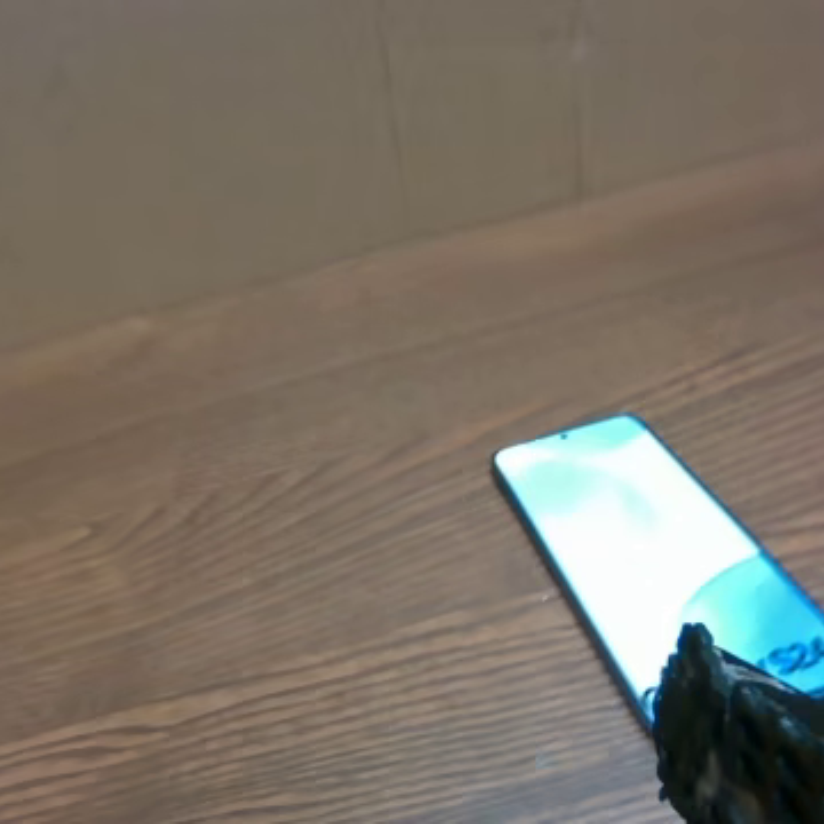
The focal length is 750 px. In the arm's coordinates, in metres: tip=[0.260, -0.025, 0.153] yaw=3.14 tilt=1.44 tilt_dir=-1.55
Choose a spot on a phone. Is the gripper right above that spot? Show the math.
Phone: at (660, 561)
Spot straight below the gripper: below the image
Error right in the image ≈ 0.107 m
Error up in the image ≈ 0.146 m
Image right, in the arm's axes = (cos(yaw), sin(yaw)) = (cos(3.14), sin(3.14)) = (-1.000, 0.002)
Image up, in the arm's axes = (-sin(yaw), cos(yaw)) = (-0.002, -1.000)
Move = error right × image right + error up × image up = 0.107 × (-1.000, 0.002) + 0.146 × (-0.002, -1.000) = (-0.107, -0.146) m
Target = tip + move = (0.260, -0.025) + (-0.107, -0.146) = (0.153, -0.171) m
Length of the move = √((-0.107)² + (-0.146)²) = 0.181 m
Lined up (within 0.02 m)? 0.181 ≥ 0.02, so no
